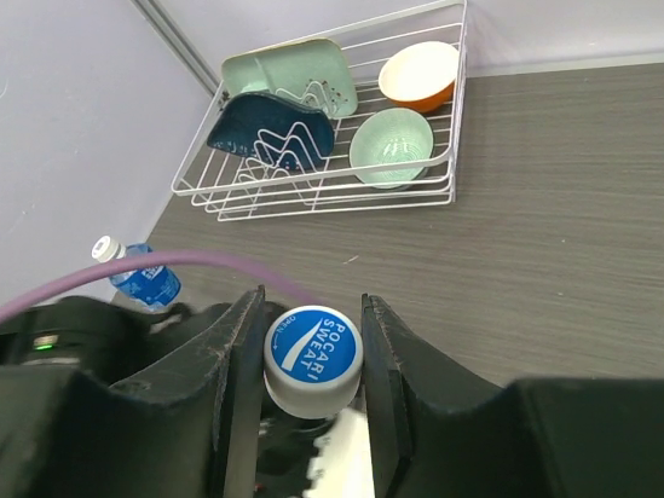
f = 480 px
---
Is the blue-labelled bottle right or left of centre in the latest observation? left
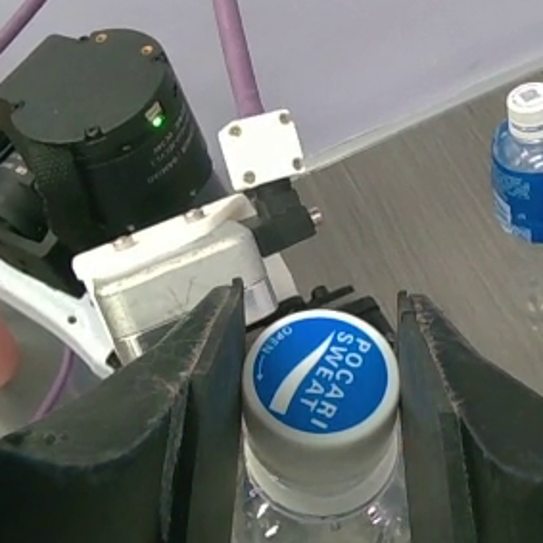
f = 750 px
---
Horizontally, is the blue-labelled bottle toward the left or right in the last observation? right
